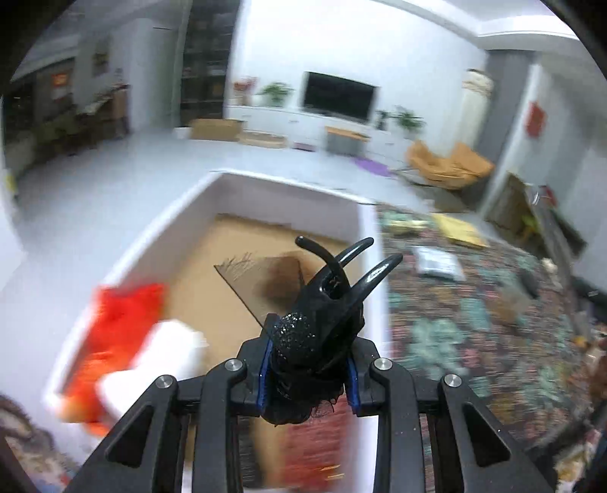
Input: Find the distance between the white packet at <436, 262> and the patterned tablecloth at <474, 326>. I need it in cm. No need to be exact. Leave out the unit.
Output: 17
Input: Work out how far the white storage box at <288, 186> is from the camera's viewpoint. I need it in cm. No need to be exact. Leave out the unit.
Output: 41
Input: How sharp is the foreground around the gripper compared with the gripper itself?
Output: The gripper is fairly sharp, while the items around it look blurred.
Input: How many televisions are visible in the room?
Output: One
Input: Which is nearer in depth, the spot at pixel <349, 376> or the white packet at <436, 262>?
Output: spot at pixel <349, 376>
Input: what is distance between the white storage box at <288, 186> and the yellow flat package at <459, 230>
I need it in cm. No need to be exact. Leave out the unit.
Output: 54
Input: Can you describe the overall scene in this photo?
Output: A black gripper is held over an open white box with a few items inside, next to a surface with a busy multicoloured pattern. Behind it is a bright living room with a pale shiny floor, potted plants and a tan lounge chair.
